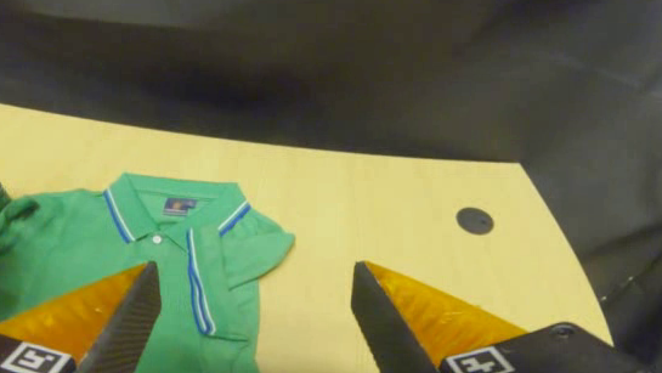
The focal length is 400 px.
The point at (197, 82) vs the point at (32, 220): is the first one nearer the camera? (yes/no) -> no
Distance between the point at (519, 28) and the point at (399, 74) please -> 19cm
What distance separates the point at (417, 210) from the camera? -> 49cm
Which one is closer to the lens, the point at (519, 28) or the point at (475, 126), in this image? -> the point at (519, 28)
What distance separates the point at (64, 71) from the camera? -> 50cm
